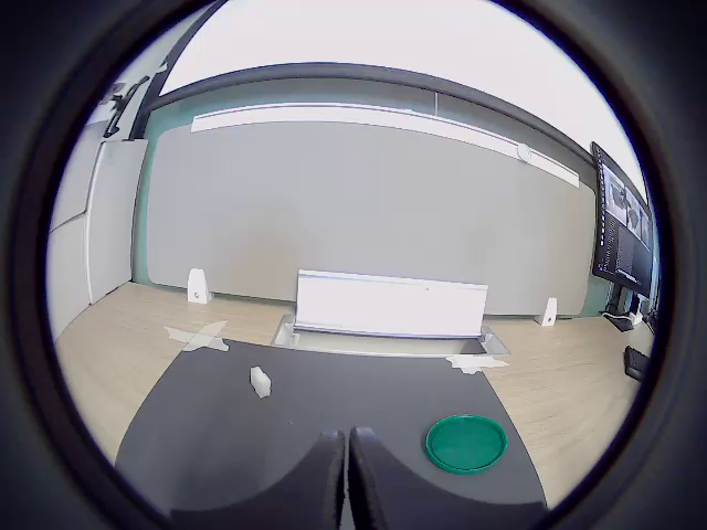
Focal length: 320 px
Could you estimate how far the surface at x=171, y=313 is from the camera?
a. 0.431 m
b. 0.639 m
-> a. 0.431 m
depth of the surface at x=379, y=96
a. 0.928 m
b. 0.466 m
-> b. 0.466 m
The surface at x=248, y=83 closer than the surface at x=412, y=409?
a. Yes
b. No
-> b. No
The surface at x=538, y=451 is it farther from camera than the surface at x=294, y=69?
a. Yes
b. No
-> b. No
Is the surface at x=438, y=201 more than 1 m from where the picture was taken?
a. No
b. Yes
-> a. No
